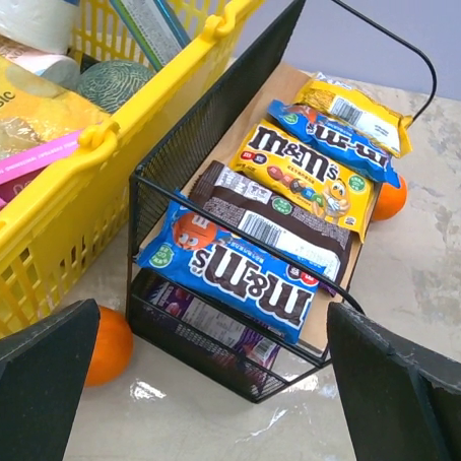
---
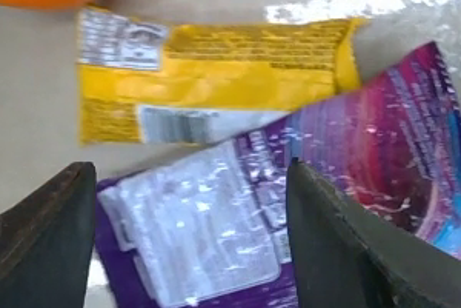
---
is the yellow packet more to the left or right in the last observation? left
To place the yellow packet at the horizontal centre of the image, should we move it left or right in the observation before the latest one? left
